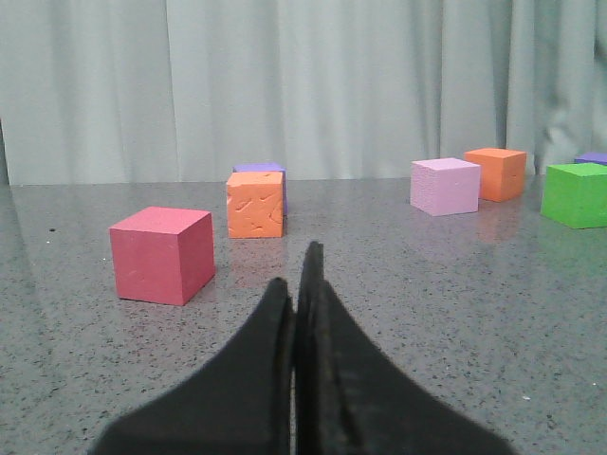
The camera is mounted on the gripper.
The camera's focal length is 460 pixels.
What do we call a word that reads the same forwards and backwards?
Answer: A word that reads the same in both directions is called a palindrome.
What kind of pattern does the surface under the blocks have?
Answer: Fine speckles
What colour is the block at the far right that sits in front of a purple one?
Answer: Bright green
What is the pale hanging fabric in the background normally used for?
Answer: Screening off an area or blocking light
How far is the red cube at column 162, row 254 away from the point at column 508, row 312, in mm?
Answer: approx 264 millimeters
